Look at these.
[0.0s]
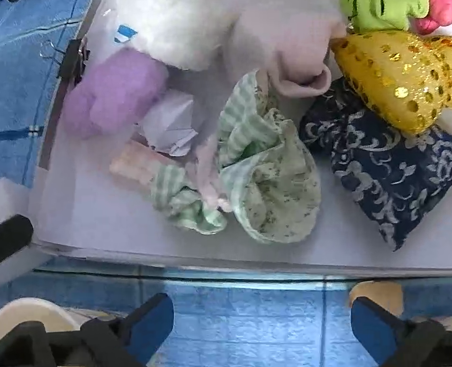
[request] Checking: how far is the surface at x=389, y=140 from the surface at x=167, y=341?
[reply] 17.3 centimetres
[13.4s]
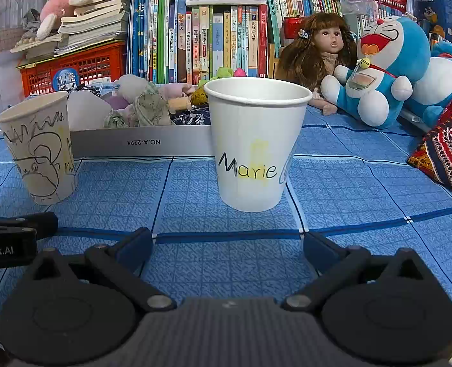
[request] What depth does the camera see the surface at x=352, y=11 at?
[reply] 45.3 centimetres
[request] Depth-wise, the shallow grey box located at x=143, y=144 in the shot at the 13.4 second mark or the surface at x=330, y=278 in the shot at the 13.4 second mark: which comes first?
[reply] the surface at x=330, y=278 in the shot at the 13.4 second mark
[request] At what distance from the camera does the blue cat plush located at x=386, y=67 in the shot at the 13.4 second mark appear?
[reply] 30.4 centimetres
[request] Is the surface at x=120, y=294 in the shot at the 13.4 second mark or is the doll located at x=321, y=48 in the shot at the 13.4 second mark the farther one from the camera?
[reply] the doll located at x=321, y=48 in the shot at the 13.4 second mark
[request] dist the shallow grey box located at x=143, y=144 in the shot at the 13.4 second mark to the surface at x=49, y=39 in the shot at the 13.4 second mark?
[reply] 52.3 centimetres
